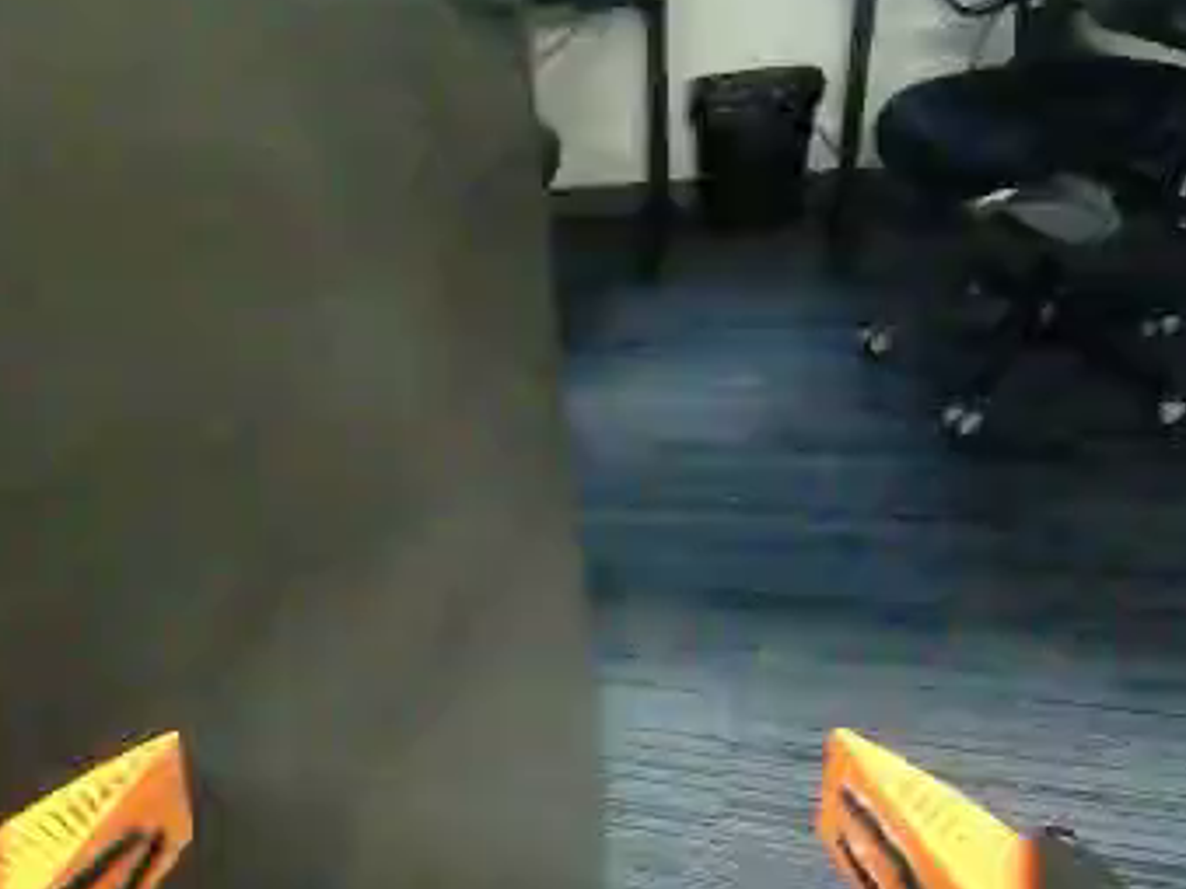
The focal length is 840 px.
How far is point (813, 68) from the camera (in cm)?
244.7
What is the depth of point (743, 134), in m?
2.429
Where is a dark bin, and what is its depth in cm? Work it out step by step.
Position in the image: (750, 120)
Edges: (697, 147), (806, 147)
Apparent size = 806 - 697 = 109 px
Real size ~ 31.6 cm
Depth = focal length * real size / apparent size = 840 * 31.6 / 109 = 243.5 cm
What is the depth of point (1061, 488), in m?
1.492
